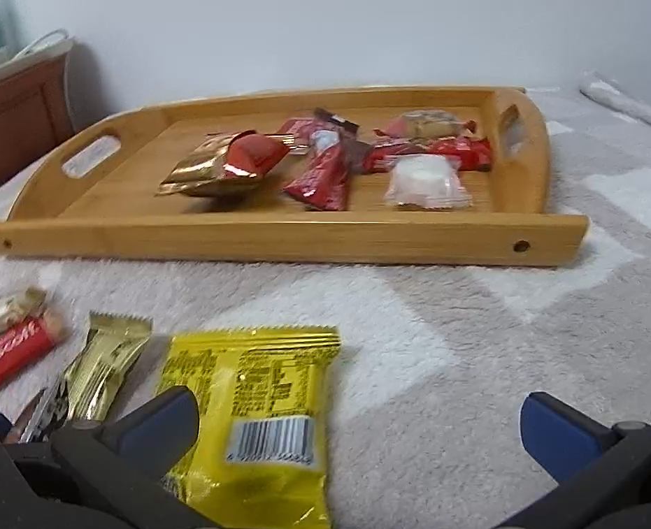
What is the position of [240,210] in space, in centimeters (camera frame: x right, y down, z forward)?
(-5.1, -3.2, 31.0)

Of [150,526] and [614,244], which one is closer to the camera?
[150,526]

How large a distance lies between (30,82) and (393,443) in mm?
694

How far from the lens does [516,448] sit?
6.43 inches

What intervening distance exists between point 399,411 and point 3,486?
14.6 centimetres

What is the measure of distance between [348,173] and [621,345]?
189 millimetres

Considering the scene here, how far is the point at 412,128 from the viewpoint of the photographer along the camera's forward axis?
1.100 feet

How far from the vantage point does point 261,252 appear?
0.872 feet

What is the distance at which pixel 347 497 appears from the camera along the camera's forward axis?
16.0 cm

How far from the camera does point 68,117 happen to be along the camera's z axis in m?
0.706

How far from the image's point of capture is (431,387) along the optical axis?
19.2cm

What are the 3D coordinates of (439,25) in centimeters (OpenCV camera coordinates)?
(14.2, -30.7, 60.7)

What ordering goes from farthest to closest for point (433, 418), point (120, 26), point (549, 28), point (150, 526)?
point (120, 26) → point (549, 28) → point (433, 418) → point (150, 526)

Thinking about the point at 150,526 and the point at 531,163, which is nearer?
the point at 150,526

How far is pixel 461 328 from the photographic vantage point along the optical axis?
21.5cm

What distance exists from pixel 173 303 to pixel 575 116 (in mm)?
396

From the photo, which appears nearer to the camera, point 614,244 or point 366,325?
point 366,325

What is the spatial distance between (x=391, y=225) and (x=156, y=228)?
12.5 cm

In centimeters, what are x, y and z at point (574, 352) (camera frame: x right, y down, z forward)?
(10.0, 3.6, 19.2)

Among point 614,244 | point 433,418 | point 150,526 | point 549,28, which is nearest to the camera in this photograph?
point 150,526

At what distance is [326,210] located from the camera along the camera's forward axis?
10.88 inches

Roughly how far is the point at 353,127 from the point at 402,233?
174 millimetres

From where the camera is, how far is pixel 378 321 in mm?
225
